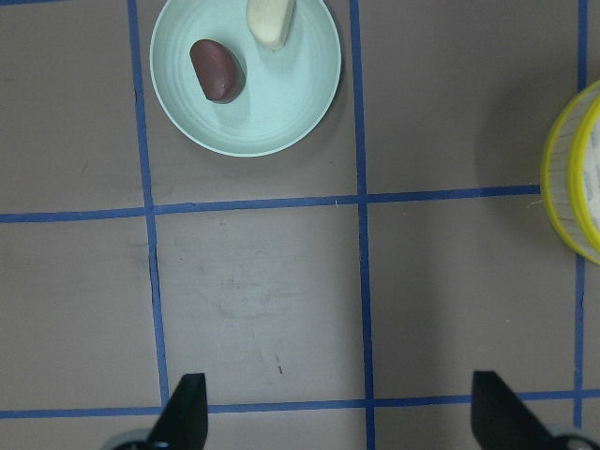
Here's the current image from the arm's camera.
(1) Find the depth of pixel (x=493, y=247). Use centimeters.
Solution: 48.7 centimeters, roughly.
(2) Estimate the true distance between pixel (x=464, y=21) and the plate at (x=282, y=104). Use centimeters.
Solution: Straight line: 21.5 centimeters.
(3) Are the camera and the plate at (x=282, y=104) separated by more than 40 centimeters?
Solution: yep
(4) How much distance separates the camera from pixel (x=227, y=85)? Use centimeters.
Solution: It's roughly 43.8 centimeters from the lens.
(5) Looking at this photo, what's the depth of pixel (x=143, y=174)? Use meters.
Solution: It's 0.491 meters away.
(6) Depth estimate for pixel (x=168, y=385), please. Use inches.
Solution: Somewhere near 20.2 inches.
